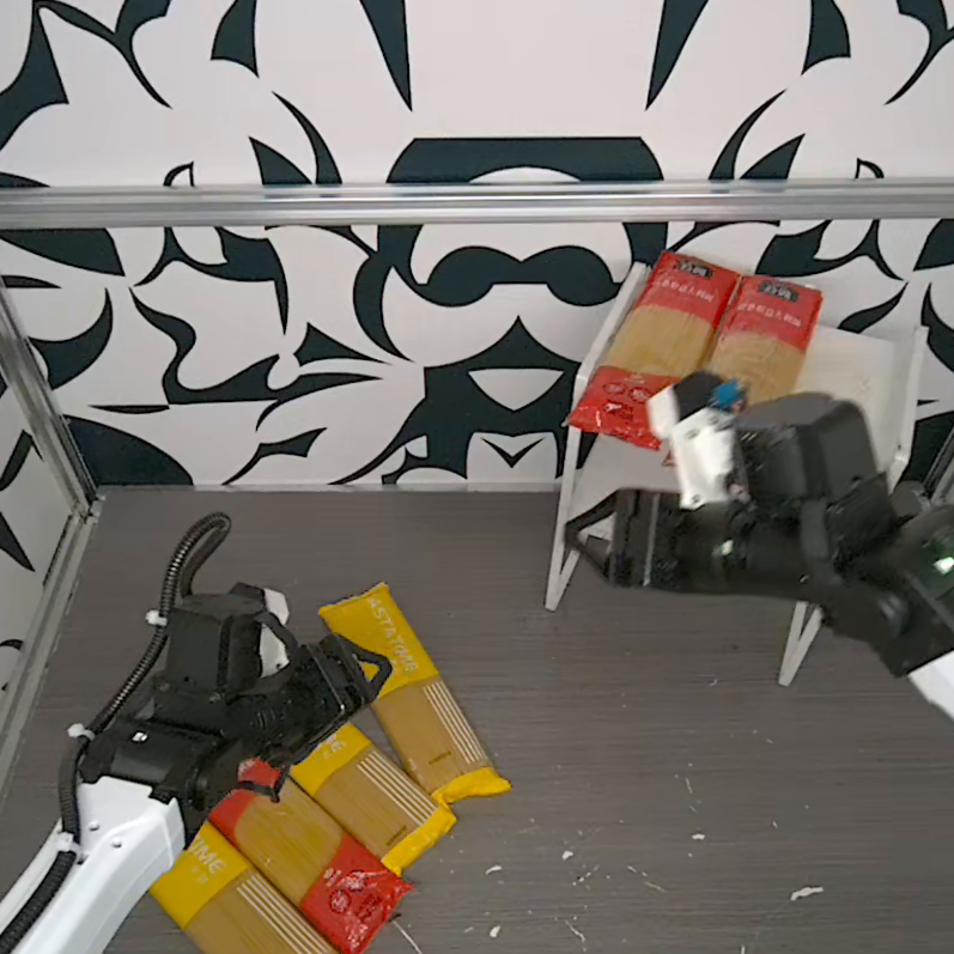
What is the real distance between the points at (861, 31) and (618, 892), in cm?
85.3
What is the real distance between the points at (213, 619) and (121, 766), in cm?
11.1
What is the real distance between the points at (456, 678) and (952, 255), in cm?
74.4
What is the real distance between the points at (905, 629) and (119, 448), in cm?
103.6
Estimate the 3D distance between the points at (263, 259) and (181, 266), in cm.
9.6
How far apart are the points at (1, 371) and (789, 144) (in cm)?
93.0
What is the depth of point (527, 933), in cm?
86.9
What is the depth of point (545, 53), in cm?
86.3
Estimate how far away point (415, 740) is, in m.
0.98
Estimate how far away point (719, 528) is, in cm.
56.8
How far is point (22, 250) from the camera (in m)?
1.01
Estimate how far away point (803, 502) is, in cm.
50.3
